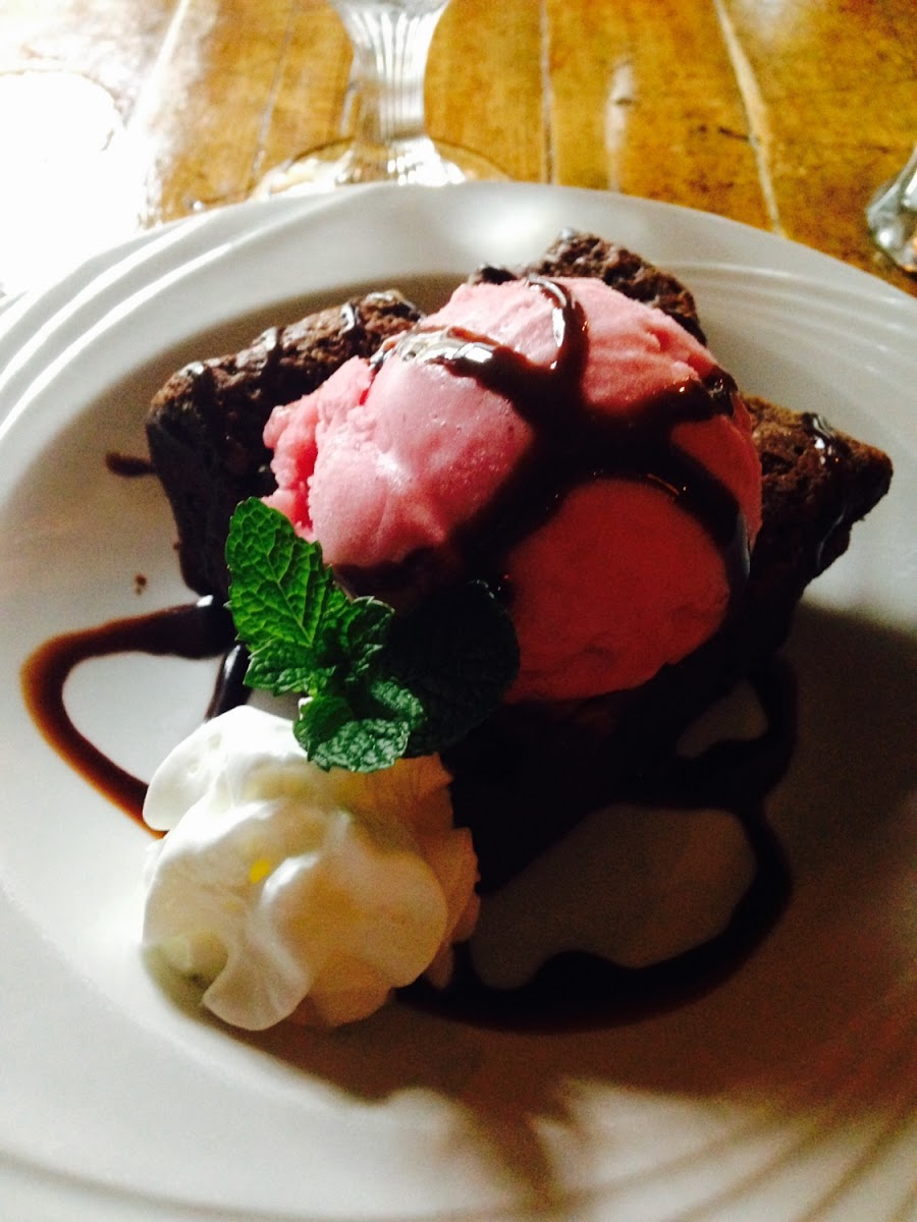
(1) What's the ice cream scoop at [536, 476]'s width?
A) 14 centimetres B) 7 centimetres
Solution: B
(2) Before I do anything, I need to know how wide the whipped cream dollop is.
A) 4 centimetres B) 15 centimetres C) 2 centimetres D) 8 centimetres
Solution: A
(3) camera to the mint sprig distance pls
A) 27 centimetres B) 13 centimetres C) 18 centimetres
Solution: C
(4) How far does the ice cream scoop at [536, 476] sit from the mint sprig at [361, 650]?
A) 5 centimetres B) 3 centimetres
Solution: B
